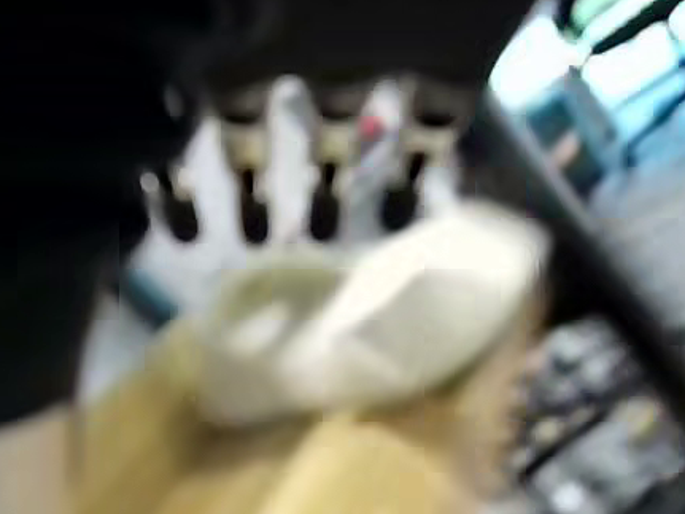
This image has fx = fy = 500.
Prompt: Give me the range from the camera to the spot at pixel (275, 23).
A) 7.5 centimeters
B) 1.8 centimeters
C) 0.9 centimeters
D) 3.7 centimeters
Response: A) 7.5 centimeters

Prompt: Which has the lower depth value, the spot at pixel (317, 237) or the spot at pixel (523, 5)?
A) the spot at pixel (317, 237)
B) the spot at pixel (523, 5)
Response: B) the spot at pixel (523, 5)

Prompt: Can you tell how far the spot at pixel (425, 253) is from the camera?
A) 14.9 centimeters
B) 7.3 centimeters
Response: A) 14.9 centimeters

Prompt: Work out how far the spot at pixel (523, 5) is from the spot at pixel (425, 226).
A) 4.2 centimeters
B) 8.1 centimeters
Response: B) 8.1 centimeters

